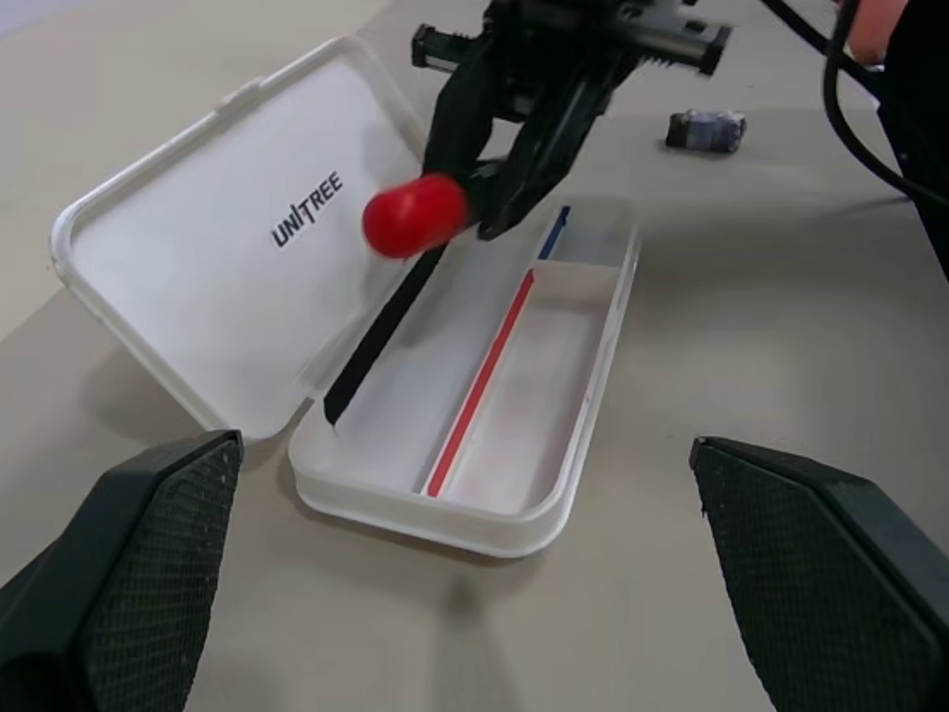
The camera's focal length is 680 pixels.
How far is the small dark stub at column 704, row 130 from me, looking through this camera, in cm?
The small dark stub at column 704, row 130 sits about 36.3 cm away.
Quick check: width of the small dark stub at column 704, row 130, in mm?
Best guess: 22 mm.
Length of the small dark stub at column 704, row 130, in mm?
It measures roughly 39 mm.
